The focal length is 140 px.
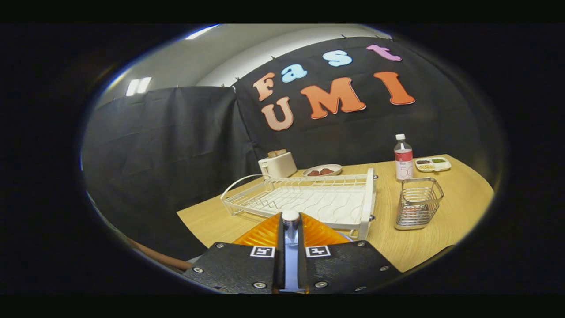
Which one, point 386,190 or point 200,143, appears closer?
point 386,190

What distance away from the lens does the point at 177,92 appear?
2.491ft

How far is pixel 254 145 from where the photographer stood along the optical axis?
1.12 meters

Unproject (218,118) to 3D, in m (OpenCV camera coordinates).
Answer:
(-0.540, -0.422, 1.007)

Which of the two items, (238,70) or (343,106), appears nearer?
(343,106)

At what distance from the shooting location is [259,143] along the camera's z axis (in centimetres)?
107.4

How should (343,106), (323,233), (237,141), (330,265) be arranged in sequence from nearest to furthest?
(330,265) < (323,233) < (343,106) < (237,141)

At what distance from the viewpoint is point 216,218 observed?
0.44 metres

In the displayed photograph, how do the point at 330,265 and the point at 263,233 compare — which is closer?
the point at 330,265

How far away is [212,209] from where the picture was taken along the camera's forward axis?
0.54 metres

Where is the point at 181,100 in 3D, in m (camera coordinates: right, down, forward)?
(-0.822, -0.582, 0.796)

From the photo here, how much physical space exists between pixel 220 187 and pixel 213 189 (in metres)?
0.06

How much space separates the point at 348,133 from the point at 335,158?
17.6 cm

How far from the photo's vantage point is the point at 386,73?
0.43 meters

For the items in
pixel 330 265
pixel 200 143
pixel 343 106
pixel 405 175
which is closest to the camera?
pixel 330 265

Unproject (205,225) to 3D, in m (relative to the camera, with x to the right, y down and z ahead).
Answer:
(-0.279, 0.238, 0.397)

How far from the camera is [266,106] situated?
91.2cm

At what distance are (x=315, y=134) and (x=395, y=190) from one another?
1.815 ft

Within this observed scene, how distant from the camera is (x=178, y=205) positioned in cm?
79.6

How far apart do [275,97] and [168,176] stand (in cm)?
96.4

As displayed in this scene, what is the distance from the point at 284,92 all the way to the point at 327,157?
53.3 centimetres

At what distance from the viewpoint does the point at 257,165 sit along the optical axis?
1142 millimetres

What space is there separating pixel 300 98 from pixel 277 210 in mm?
701
